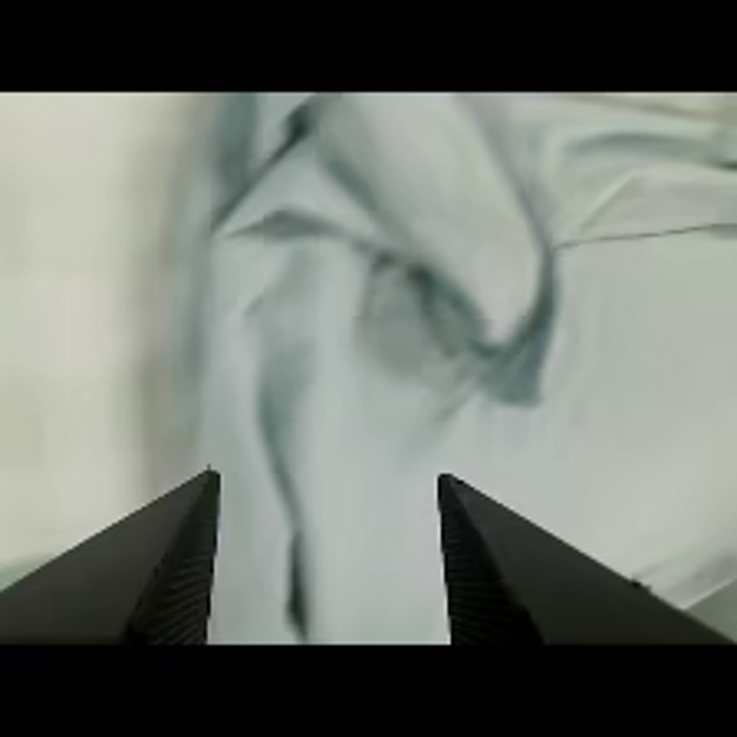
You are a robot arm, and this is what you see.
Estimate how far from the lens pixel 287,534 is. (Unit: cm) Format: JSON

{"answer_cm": 38.3}

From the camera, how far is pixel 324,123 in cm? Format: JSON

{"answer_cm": 33.7}

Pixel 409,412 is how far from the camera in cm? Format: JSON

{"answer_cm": 40.9}

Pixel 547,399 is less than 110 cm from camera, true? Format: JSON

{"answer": true}

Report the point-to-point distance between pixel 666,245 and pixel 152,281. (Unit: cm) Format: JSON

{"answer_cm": 33.7}

